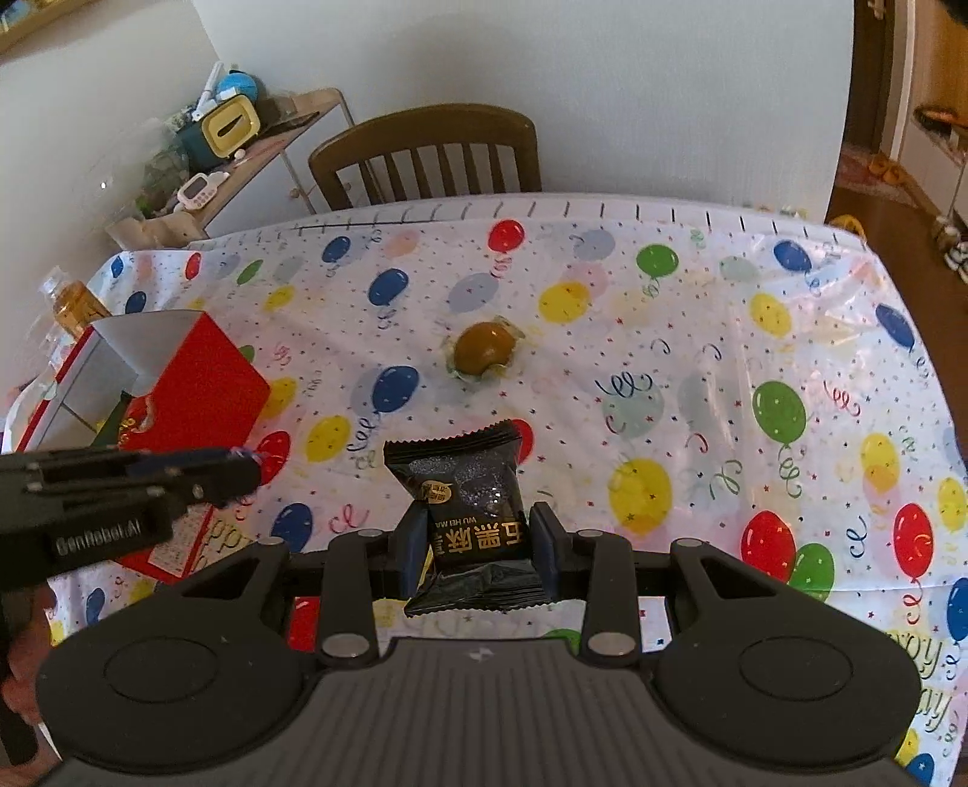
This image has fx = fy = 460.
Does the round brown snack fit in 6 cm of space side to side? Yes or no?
Yes
